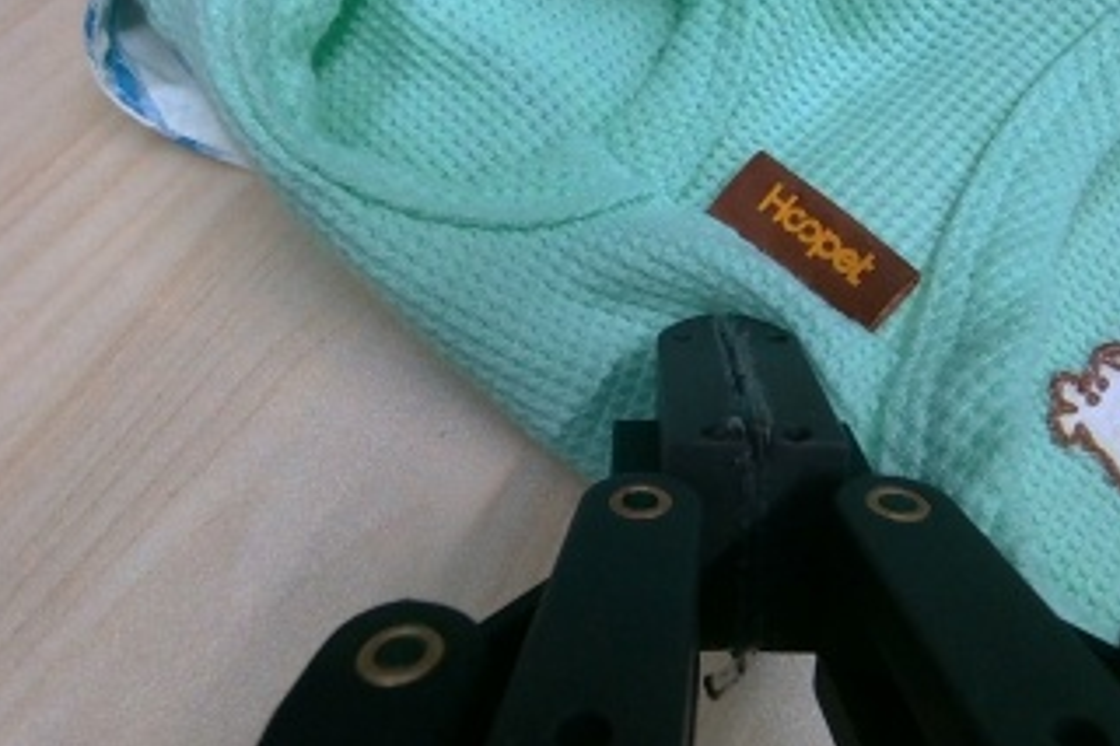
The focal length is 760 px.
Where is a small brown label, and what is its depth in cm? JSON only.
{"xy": [771, 204], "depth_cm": 10.0}
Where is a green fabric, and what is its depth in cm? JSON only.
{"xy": [1065, 89], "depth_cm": 12.0}
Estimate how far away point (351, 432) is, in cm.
11.2
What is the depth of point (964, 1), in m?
0.126
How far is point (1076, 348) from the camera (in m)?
0.114
